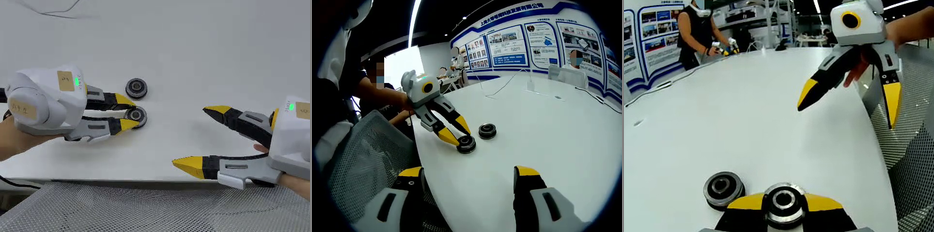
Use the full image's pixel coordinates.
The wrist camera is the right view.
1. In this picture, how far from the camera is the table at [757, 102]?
Approx. 34.8 centimetres.
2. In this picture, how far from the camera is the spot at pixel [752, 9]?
Approx. 188.5 centimetres.
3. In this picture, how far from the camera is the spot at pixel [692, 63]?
Approx. 127.2 centimetres.
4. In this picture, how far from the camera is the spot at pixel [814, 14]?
Approx. 469.9 centimetres.
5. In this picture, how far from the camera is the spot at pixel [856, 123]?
Approx. 23.9 centimetres.
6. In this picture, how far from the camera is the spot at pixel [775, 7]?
Approx. 224.5 centimetres.
